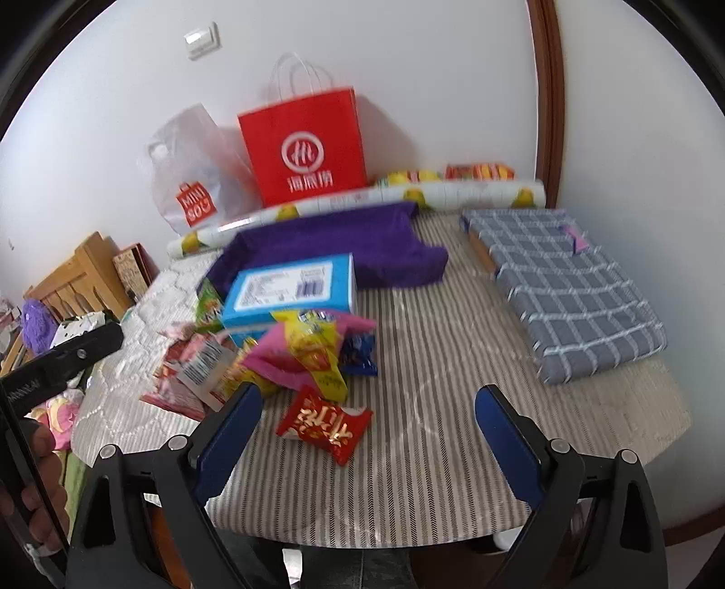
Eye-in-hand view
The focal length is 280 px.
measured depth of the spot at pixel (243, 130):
43.4 cm
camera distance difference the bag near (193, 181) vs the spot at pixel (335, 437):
25.1 cm
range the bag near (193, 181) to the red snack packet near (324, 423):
55.6 cm
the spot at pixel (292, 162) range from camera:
49.1 cm
